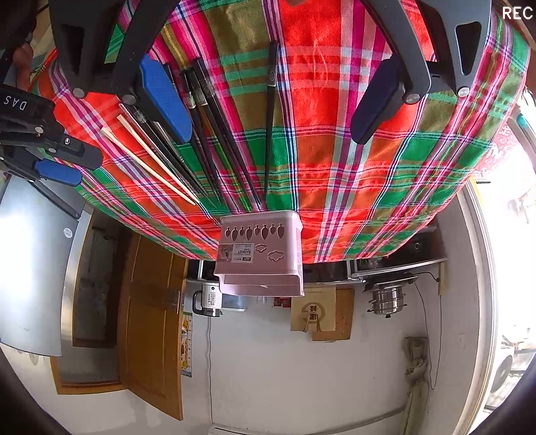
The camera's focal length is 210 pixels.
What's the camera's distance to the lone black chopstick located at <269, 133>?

Roughly 202 mm from the viewpoint.

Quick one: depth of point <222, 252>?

346 mm or so.

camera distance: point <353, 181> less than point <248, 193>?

Yes.

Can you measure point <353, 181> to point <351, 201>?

About 56 mm.

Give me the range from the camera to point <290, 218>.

It's about 348 mm away.

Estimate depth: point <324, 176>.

Approximately 264 mm.

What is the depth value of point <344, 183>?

Around 270 mm.

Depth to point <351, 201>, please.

Roughly 309 mm.

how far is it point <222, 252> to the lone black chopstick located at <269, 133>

231 mm

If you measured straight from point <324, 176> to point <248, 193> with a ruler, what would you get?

Somewhere around 112 mm.

